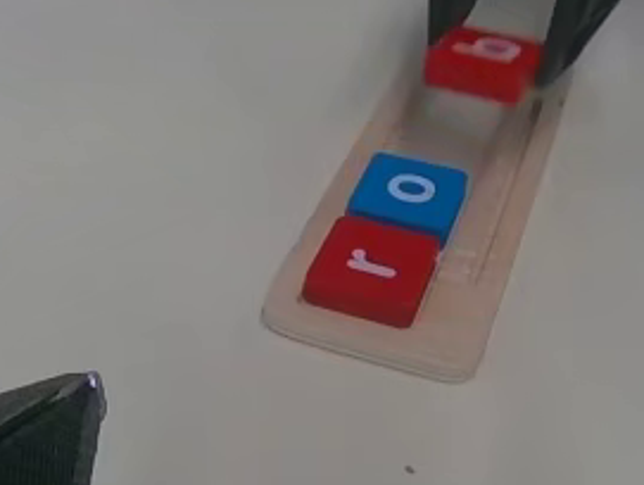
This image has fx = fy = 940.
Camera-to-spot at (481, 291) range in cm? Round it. About 26cm.
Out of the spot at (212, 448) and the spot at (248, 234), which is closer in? The spot at (212, 448).
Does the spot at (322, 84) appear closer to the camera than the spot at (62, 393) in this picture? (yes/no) No.
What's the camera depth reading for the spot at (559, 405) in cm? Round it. About 23cm.
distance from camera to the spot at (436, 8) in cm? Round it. About 32cm.
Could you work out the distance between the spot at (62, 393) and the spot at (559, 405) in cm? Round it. About 16cm.
